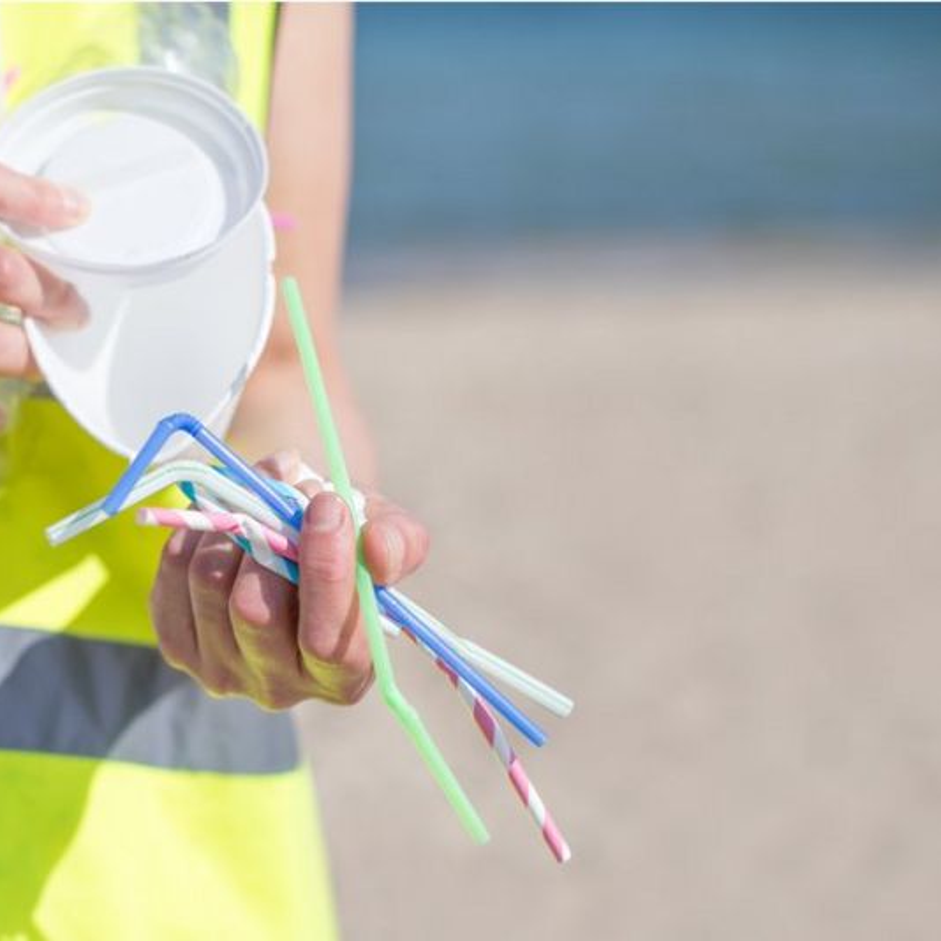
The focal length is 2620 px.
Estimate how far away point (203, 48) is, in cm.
99.5
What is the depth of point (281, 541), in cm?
82.9
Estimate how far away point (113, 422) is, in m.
0.933
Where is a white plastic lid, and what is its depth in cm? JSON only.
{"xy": [138, 168], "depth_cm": 93.6}
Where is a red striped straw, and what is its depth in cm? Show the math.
Position in the image: (460, 684)
Edge pixels: (143, 508), (570, 846)
Apparent span = √((570 − 143)² + (846 − 508)²) = 545 px
Physical span ≈ 17.4 cm
Distance from the camera = focal length × physical span ÷ apparent span = 2620 × 17.4 ÷ 545 = 83.6 cm
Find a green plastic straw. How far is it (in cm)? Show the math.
Position in the image: (367, 578)
Edge pixels: (282, 282), (473, 837)
Apparent span = √((473 − 282)² + (837 − 282)²) = 587 px
Physical span ≈ 18.3 cm
Distance from the camera = focal length × physical span ÷ apparent span = 2620 × 18.3 ÷ 587 = 81.7 cm
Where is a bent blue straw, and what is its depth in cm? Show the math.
Position in the image: (295, 522)
Edge pixels: (150, 437), (545, 737)
Apparent span = √((545 − 150)² + (737 − 437)²) = 496 px
Physical span ≈ 15.9 cm
Distance from the camera = focal length × physical span ÷ apparent span = 2620 × 15.9 ÷ 496 = 84.0 cm
